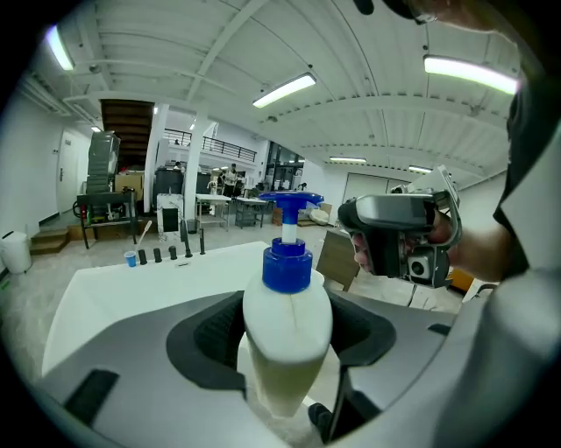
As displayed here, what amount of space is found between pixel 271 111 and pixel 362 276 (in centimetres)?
394.4

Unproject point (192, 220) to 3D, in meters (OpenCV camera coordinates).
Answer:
(-1.959, -0.134, 2.553)

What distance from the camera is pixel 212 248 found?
7.131 feet

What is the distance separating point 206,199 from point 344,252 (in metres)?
2.673

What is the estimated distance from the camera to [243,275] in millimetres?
826

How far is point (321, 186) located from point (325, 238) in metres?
5.309

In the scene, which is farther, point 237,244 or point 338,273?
point 237,244

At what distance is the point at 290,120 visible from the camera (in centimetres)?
246.0

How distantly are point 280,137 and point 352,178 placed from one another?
11.725ft

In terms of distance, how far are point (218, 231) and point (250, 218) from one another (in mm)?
1201

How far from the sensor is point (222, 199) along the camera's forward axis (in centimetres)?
277.0

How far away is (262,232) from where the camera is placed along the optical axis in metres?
3.537

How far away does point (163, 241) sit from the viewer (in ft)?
6.212

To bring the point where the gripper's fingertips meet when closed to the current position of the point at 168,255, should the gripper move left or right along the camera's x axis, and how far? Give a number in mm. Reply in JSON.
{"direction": "left", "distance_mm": 1716}

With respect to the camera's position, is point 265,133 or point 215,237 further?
point 265,133

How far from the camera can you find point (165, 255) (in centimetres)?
157.5

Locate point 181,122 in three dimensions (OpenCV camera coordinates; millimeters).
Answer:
(-5508, -5710, 5059)

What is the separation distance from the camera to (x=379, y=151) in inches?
115.75

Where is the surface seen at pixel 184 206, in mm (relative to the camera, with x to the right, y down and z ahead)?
(-2092, -412, 2435)

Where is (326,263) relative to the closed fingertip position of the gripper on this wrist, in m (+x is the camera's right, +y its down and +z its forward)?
(0.531, 0.413, 1.452)

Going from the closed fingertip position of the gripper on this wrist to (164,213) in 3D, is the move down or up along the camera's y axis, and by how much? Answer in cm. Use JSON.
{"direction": "up", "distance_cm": 27.9}

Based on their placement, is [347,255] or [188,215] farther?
[188,215]

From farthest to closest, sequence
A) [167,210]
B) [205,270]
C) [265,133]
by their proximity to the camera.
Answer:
[265,133], [167,210], [205,270]

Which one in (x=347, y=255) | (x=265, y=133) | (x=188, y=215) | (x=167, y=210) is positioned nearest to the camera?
(x=347, y=255)

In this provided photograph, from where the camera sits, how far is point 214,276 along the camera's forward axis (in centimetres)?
74.0

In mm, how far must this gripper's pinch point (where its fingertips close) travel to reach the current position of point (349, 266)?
1531

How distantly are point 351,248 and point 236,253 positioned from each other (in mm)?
1188
